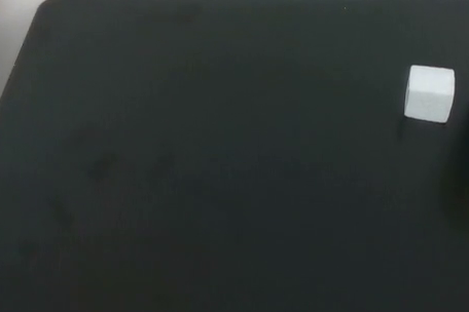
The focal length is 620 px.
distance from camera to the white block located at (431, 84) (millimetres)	484
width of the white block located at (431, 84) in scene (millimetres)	36
